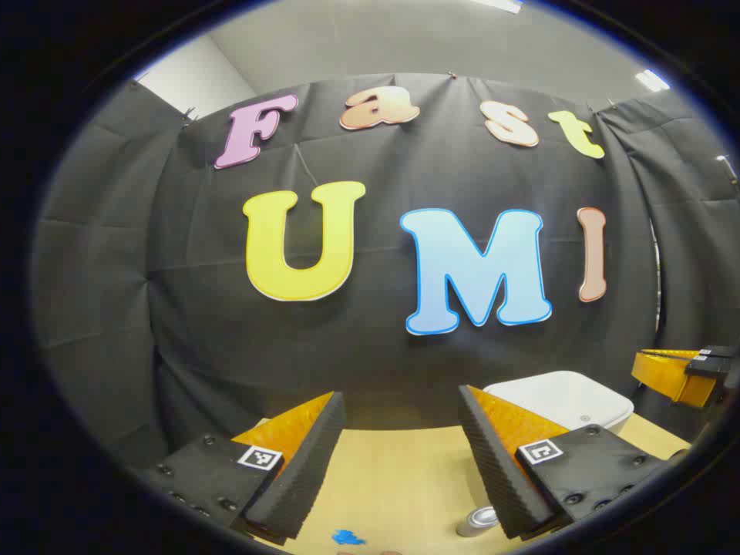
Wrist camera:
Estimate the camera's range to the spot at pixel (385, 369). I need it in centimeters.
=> About 61 cm.
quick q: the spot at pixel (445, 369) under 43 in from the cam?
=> Yes.
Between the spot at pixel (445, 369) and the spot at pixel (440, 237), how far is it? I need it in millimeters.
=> About 397 mm.
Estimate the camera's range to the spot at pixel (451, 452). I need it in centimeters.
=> About 48 cm.
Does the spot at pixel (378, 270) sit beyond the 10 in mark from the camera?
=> Yes.
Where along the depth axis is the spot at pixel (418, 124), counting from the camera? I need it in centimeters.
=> About 63 cm.
